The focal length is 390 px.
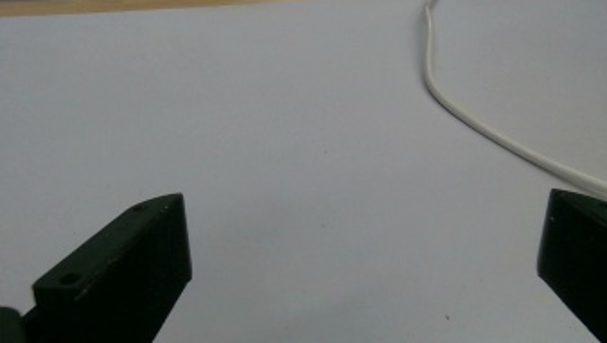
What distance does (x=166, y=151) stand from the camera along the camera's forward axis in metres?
0.249

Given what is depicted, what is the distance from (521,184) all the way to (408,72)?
0.485ft

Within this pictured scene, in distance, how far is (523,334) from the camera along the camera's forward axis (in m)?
0.170

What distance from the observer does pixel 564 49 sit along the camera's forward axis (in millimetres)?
412

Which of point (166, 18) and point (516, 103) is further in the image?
point (166, 18)

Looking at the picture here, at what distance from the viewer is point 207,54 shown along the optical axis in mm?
346

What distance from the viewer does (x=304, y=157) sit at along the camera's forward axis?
0.829 feet

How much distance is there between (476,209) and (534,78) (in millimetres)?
205

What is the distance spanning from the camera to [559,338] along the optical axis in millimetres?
169

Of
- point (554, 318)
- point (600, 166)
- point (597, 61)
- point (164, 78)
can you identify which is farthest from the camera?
point (597, 61)

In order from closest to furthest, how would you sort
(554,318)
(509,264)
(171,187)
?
1. (554,318)
2. (509,264)
3. (171,187)

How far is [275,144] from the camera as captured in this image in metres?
0.260

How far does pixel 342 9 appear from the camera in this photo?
0.449 meters

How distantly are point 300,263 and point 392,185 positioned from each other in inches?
3.15

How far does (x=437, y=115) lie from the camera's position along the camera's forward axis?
0.977 feet

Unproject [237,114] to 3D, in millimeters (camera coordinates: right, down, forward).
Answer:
(-47, -41, 284)

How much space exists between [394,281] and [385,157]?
94mm

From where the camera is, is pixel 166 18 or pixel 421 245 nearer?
pixel 421 245

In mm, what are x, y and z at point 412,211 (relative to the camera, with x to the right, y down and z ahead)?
(63, 23, 223)

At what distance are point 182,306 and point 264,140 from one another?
0.404 feet

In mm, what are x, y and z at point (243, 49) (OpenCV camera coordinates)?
(-54, -110, 358)

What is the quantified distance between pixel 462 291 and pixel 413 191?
69 mm

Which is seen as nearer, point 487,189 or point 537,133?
point 487,189
